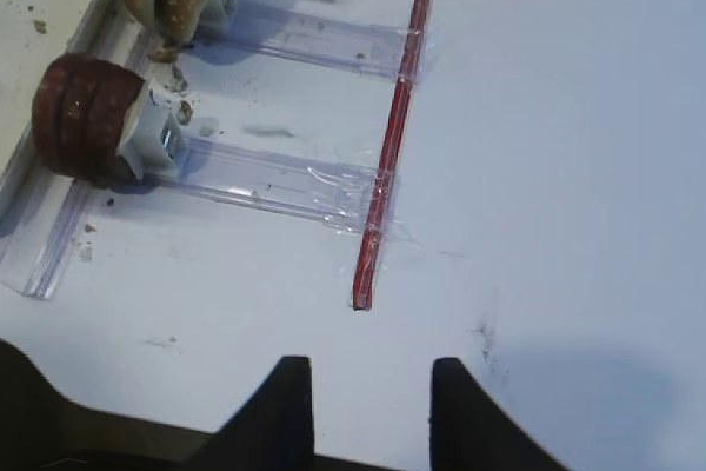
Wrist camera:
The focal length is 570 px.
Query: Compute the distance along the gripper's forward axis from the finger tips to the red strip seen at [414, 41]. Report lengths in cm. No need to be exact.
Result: Still 30 centimetres.
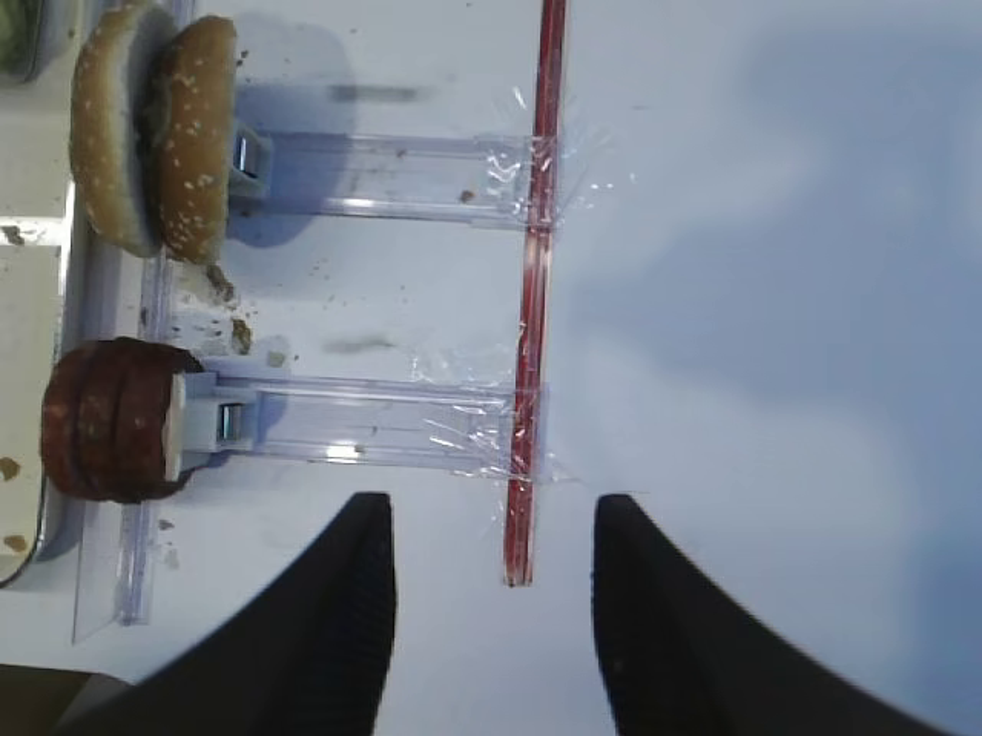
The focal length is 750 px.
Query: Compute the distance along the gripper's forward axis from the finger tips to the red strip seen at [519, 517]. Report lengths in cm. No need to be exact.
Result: Still 17 centimetres.
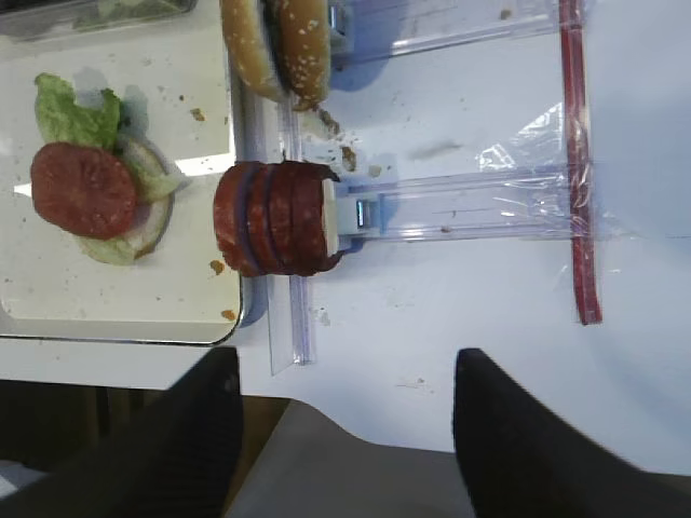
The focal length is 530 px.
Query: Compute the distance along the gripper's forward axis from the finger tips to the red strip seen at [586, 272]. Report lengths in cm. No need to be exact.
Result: Still 15 centimetres.
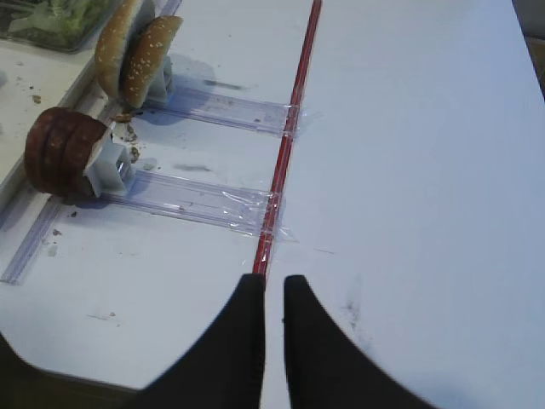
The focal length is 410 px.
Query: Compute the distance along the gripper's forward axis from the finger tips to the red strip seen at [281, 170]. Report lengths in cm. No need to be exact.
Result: Still 25 centimetres.
